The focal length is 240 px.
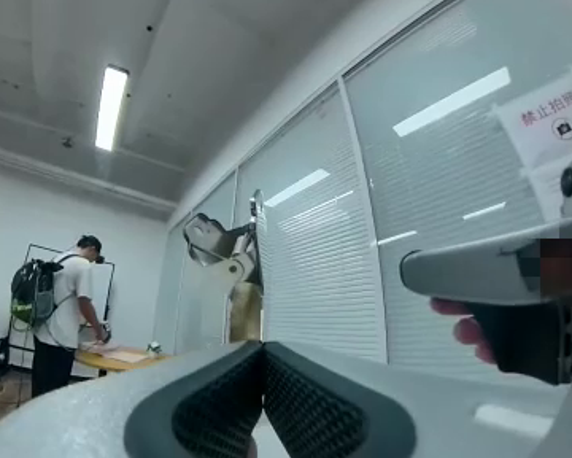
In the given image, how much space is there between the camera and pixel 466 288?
98mm

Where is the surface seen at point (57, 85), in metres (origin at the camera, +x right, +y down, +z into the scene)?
(-3.052, -1.979, 2.100)

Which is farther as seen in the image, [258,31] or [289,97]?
[258,31]

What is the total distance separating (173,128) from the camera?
10.265 feet

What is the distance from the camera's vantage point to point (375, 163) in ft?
3.17

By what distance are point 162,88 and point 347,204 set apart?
2856 millimetres

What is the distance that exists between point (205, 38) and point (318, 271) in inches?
100.08

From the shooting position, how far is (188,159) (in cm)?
378.0

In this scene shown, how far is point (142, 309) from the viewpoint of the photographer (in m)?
3.08

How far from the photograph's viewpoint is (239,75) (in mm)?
2457

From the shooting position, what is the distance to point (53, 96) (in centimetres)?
221.3

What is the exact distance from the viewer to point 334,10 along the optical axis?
1.52 m

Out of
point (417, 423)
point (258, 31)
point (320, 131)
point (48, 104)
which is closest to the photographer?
point (417, 423)

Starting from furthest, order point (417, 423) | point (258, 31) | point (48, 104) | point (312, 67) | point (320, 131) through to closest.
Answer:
point (48, 104) → point (258, 31) → point (312, 67) → point (320, 131) → point (417, 423)

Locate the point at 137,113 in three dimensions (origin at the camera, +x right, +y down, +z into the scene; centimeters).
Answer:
(-207.8, -164.8, 280.9)

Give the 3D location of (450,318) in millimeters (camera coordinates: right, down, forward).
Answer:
(487, 263, 622)

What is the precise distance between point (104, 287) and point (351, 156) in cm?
335.5

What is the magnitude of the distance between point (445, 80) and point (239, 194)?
5.033 feet

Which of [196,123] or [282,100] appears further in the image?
[196,123]

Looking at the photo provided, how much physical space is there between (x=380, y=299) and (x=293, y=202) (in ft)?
2.34

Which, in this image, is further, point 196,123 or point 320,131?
point 196,123

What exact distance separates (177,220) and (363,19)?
10.588 feet

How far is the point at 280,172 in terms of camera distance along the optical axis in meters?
1.51
